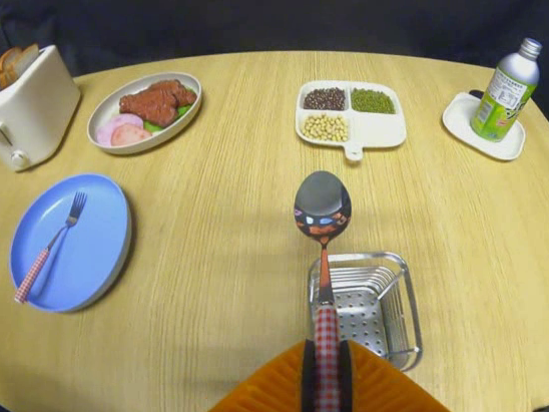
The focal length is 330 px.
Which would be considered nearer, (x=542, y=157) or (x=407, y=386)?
(x=407, y=386)

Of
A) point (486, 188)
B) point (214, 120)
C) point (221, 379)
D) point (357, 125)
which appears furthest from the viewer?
point (214, 120)

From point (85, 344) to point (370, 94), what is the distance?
1.839ft

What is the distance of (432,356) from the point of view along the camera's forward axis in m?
0.264

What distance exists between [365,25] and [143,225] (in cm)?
61.3

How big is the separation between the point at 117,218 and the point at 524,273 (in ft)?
1.637

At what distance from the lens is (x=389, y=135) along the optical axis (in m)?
0.416

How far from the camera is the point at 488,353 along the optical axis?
253 millimetres

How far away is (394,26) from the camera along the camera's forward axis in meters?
0.570

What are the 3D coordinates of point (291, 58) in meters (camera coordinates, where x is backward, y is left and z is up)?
(-0.587, -0.022, 0.332)

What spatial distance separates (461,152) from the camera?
0.400 m

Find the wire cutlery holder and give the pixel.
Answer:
[371, 309]

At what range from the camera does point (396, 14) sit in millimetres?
542

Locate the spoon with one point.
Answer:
[323,239]

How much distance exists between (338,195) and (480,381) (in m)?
0.271

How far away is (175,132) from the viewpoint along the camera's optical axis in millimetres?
459

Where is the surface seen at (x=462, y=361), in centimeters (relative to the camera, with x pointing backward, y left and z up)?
(-25.5, -18.2, -18.1)

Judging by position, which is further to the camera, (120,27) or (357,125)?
(120,27)

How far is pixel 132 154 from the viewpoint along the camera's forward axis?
0.464 m
